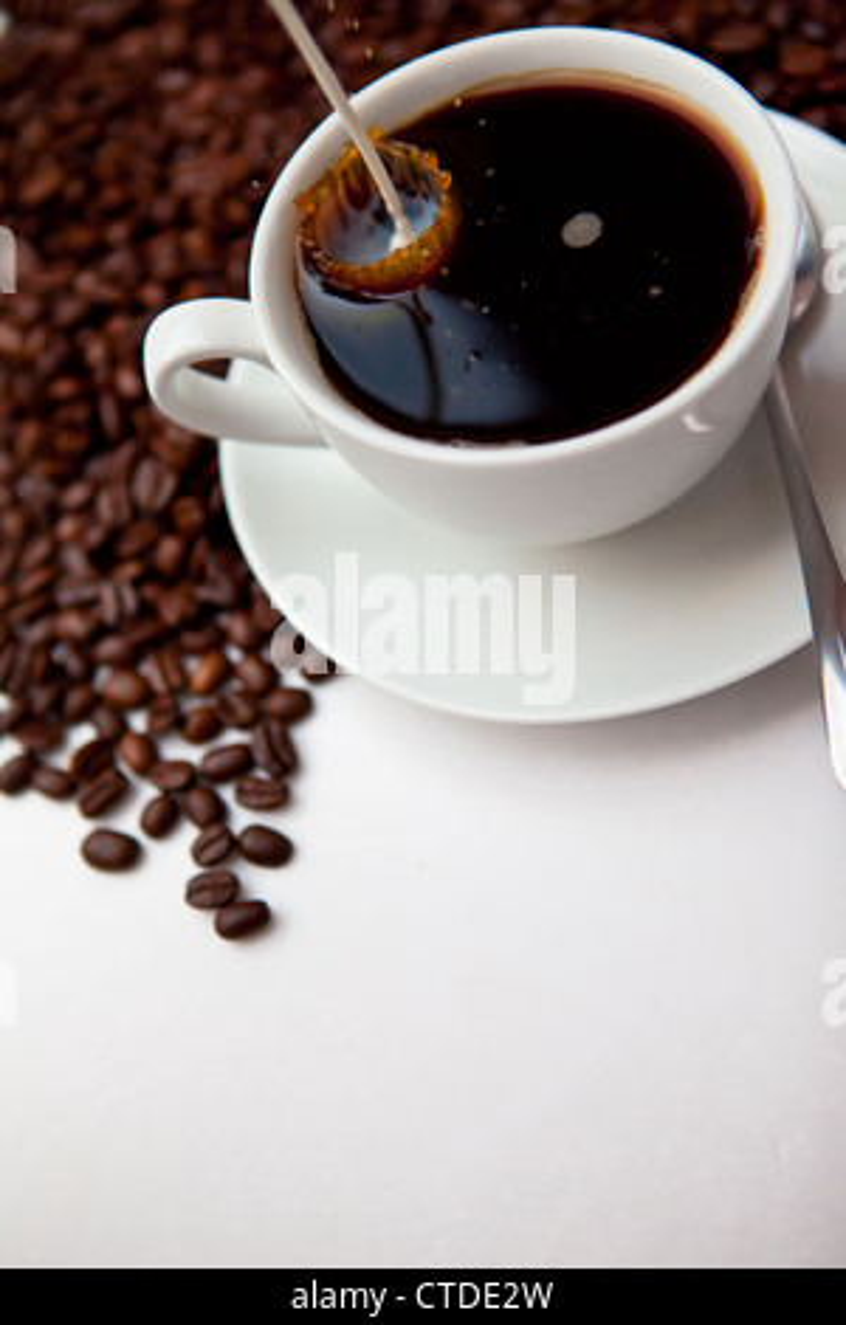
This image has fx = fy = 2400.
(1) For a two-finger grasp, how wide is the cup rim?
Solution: About 9.1cm
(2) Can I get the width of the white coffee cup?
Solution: About 11.1cm
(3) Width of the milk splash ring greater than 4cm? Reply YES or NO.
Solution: NO
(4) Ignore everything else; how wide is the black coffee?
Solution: About 7.8cm
